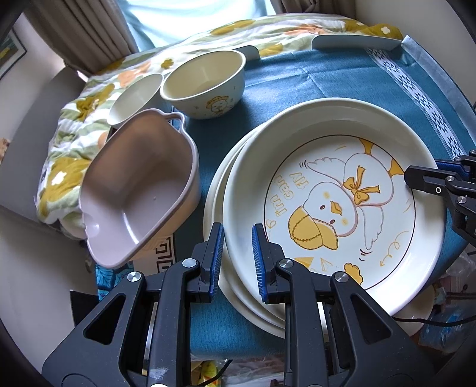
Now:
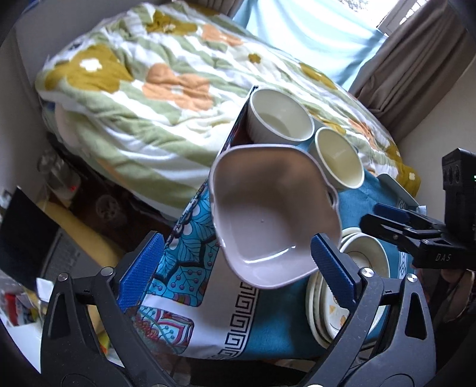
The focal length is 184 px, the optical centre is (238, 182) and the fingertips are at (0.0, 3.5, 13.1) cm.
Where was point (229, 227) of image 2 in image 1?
[127, 227]
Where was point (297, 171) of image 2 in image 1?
[153, 131]
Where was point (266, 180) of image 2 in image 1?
[146, 159]
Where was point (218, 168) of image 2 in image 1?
[89, 190]
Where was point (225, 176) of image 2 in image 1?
[105, 188]
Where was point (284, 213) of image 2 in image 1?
[173, 175]
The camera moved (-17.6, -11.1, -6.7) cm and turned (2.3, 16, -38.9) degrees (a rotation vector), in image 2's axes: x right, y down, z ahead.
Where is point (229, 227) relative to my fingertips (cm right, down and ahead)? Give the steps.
Same point in image 1: (127, 227)
Lens distortion: too large to triangulate
Estimated depth ≈ 22.2 cm
Right of the camera ≈ -1.1 cm
Down from the camera ≈ 5.6 cm
From the fingertips = (right, down, depth) - fingertips = (-1.1, 5.6, 22.2) - (0.0, 3.5, 13.1) = (-1.1, 2.1, 9.1) cm
If I closed now, would that point be between the fingertips? no
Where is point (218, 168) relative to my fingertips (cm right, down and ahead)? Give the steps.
Same point in image 1: (89, 190)
Lens distortion: too large to triangulate
Estimated depth ≈ 18.9 cm
Right of the camera = (x - centre x) · depth / focal length = (218 - 238) · 18.9 / 184 = -2.1 cm
Down from the camera = (y - centre y) · depth / focal length = (168 - 182) · 18.9 / 184 = -1.4 cm
From the fingertips = (right, down, depth) - fingertips = (-2.1, -1.4, 18.9) - (0.0, 3.5, 13.1) = (-2.1, -4.9, 5.8) cm
If I closed now, would that point be between the fingertips? no
